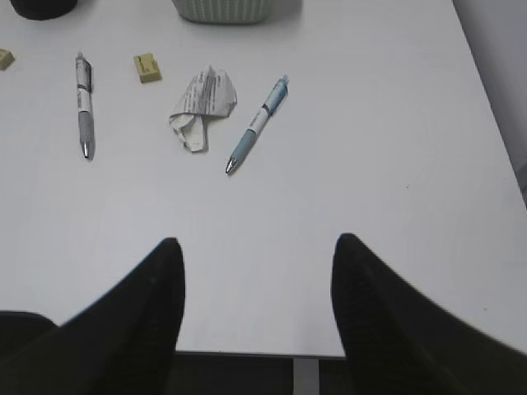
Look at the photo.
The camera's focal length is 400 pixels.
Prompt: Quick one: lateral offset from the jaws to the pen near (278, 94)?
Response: 26 millimeters to the right

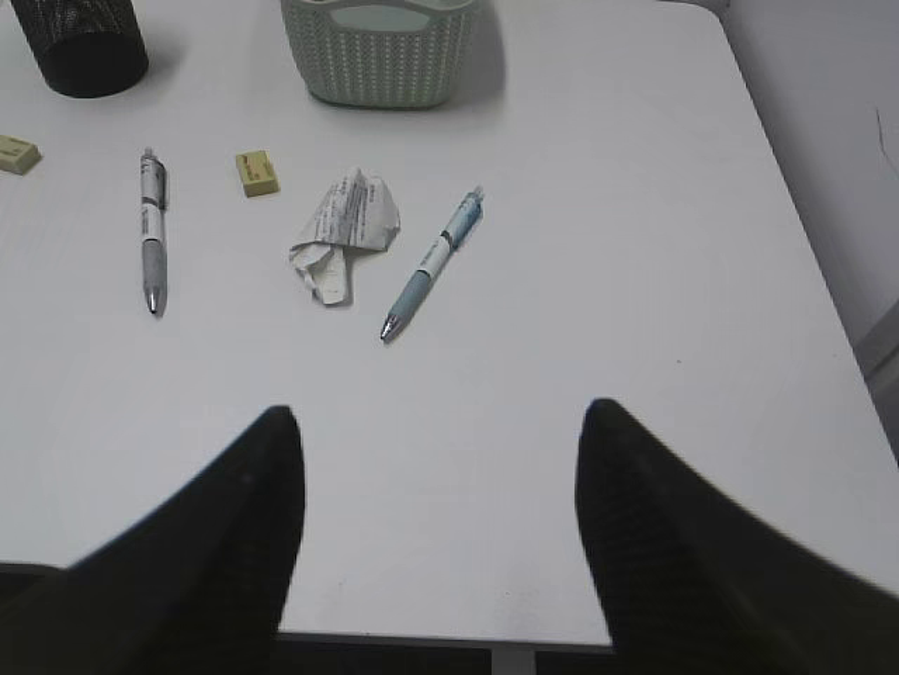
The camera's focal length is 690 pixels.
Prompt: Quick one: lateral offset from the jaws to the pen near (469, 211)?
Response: 23 millimeters to the right

